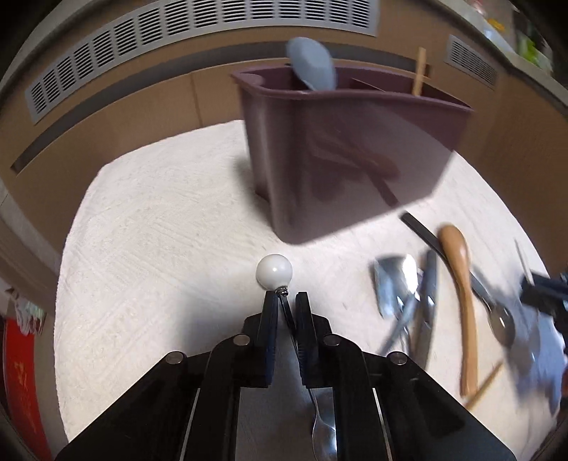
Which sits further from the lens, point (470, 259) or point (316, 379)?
Point (470, 259).
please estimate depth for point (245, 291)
About 136 millimetres.
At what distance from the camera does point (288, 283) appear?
About 137 millimetres.
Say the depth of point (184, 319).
About 124 millimetres.
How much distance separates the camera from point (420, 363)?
About 102 millimetres.
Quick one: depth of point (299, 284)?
About 139 millimetres.
